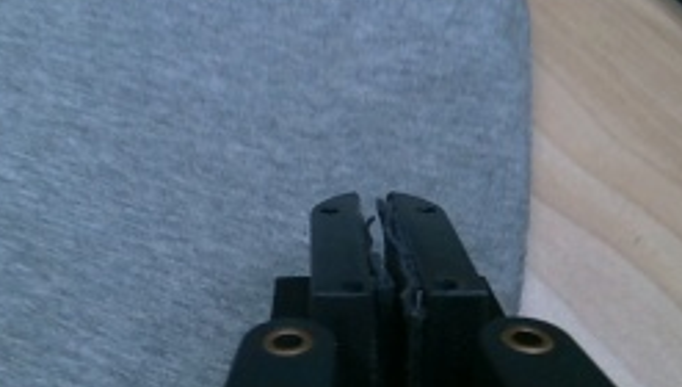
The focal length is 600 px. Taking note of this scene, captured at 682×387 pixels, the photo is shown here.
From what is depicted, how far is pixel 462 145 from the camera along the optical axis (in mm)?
142

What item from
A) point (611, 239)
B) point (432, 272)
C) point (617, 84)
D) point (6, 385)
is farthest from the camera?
point (617, 84)

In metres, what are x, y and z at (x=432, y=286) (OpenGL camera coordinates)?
(0.011, -0.012, -0.076)

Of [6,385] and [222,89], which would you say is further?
[222,89]

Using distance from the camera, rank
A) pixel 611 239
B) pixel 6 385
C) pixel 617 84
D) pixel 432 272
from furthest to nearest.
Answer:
pixel 617 84
pixel 611 239
pixel 6 385
pixel 432 272

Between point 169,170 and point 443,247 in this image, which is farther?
point 169,170

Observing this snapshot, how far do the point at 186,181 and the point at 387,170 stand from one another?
4.5cm

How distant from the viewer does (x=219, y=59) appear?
0.15 m

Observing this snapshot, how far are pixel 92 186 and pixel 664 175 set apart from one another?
5.22 inches

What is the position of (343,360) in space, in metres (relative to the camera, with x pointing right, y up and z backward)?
(0.000, -0.021, -0.076)

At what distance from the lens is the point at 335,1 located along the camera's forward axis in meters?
0.16

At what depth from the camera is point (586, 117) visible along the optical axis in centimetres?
15.1

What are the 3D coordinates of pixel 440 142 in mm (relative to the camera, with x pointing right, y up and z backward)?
(23, 12, -142)

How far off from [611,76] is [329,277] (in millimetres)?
114

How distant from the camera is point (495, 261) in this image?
0.13m

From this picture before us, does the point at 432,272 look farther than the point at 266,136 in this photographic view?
No

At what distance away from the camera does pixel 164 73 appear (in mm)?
147

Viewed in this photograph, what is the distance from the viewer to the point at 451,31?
15.8 centimetres

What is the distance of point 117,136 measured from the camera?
138 mm

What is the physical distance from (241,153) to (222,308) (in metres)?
0.04

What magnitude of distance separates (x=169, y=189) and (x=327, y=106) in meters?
0.04

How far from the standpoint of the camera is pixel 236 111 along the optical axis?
0.14 m
